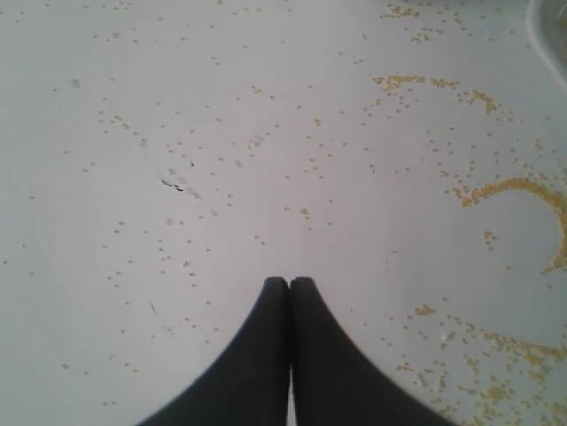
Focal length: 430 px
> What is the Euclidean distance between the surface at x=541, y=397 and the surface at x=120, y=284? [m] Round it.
0.23 meters
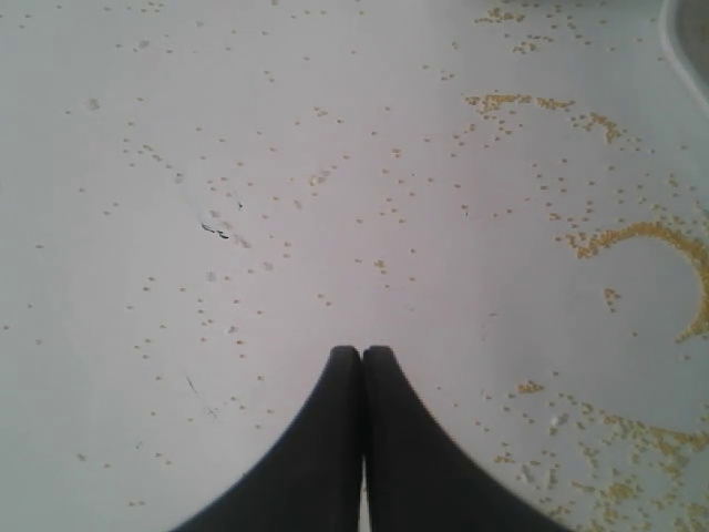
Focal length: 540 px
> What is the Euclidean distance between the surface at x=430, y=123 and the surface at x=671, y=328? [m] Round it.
0.13 meters
